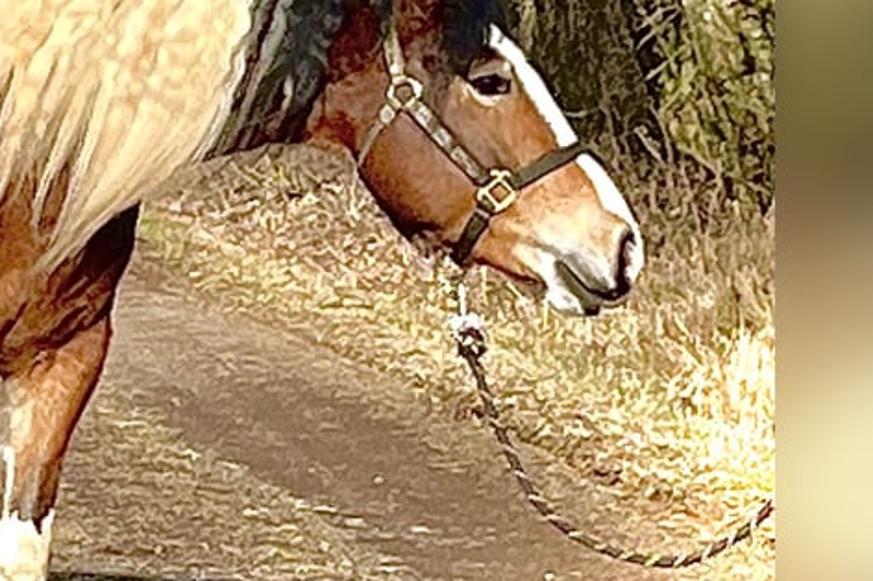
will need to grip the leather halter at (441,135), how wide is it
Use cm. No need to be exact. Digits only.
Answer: 18
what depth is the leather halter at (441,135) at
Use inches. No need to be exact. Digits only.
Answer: 132
